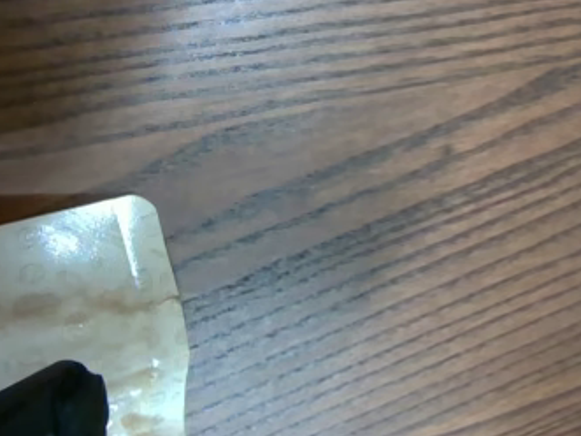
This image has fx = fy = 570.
Robot, how far forward along the gripper's axis is the tan snack pouch at [72, 299] from your fingertips (millimeters)? Answer in JSON. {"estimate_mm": 35}
Does reaching the tan snack pouch at [72, 299] mean moving the hand left or right? Answer in JSON. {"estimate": "left"}
